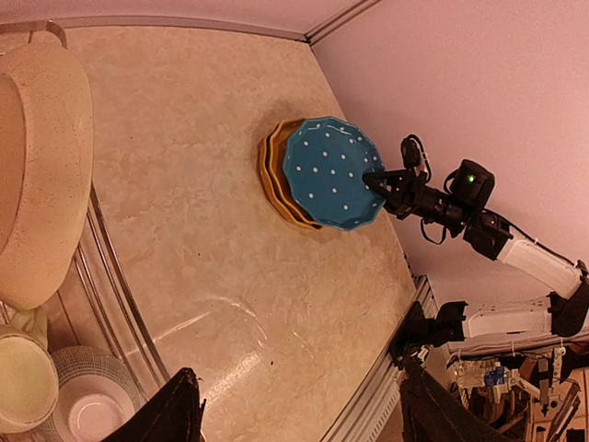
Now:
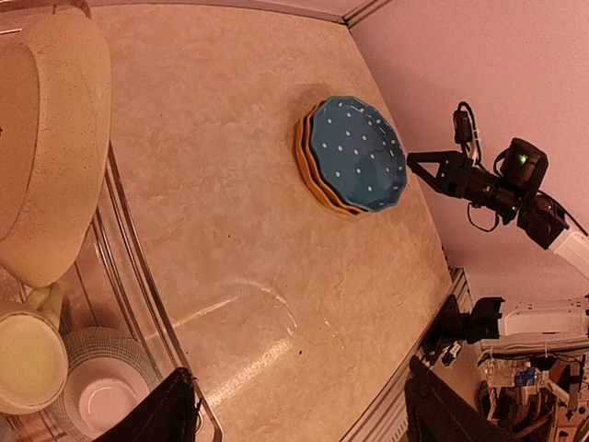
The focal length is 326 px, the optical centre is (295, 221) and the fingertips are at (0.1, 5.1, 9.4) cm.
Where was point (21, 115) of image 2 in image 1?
[8, 146]
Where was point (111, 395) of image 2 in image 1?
[99, 410]
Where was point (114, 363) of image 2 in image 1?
[99, 379]
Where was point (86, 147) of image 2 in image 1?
[71, 178]
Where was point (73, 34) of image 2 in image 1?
[54, 67]
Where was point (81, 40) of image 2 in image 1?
[63, 74]
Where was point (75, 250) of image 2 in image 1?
[62, 274]
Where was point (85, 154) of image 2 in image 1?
[70, 184]
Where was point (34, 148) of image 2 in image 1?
[22, 178]
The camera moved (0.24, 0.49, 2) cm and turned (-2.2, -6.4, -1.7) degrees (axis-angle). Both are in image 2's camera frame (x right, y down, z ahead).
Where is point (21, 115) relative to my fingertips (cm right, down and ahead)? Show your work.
In image 1: (8, 146)
Lens distortion: too large to triangulate
Depth by eye ≈ 13.3 cm
Right of the camera ≈ -15.8 cm
Down from the camera ≈ -6.1 cm
From the fingertips = (right, down, depth) − fingertips = (-15.8, -6.1, 13.3) − (0.1, 5.1, 9.4) = (-15.9, -11.2, 3.9) cm
Between the fingers? no
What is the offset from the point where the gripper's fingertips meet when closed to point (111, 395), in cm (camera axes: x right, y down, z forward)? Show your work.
In image 1: (99, 410)
Lens distortion: too large to triangulate
Depth by eye ≈ 18.6 cm
Right of the camera ≈ -13.3 cm
Down from the camera ≈ 12.6 cm
From the fingertips = (right, down, depth) − fingertips = (-13.3, 12.6, 18.6) − (0.1, 5.1, 9.4) = (-13.4, 7.5, 9.2) cm
Between the fingers? no
